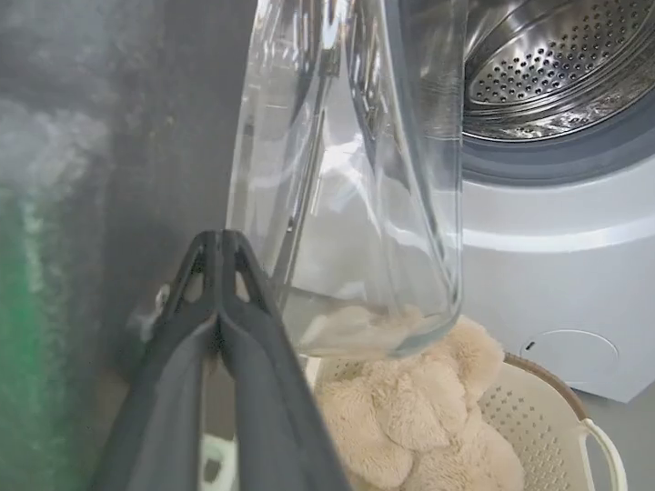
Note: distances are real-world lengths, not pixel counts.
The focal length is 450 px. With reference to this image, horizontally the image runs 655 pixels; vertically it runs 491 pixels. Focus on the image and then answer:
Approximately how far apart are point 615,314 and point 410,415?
299 mm

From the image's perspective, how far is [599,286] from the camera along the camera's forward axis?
59.4 cm

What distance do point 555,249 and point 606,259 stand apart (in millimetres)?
53

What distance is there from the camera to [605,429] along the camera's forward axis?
70.4 cm

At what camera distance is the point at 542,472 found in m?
0.541

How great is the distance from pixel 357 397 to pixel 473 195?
273mm

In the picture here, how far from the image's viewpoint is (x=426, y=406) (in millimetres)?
505

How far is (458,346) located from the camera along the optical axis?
0.538 m

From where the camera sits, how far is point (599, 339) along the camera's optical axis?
0.647 meters

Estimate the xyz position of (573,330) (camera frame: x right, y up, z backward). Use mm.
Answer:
(309, -108, -646)

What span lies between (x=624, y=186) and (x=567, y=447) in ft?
0.927

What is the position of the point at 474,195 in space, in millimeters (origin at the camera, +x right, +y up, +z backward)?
(168, 59, -567)

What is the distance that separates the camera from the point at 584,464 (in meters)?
0.504

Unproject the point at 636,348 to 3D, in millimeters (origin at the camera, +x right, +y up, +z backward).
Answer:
(383, -129, -645)

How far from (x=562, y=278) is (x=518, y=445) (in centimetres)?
20.4

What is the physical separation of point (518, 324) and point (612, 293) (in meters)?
0.113

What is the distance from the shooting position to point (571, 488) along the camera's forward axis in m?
0.501

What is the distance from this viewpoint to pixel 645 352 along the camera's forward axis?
0.645 meters
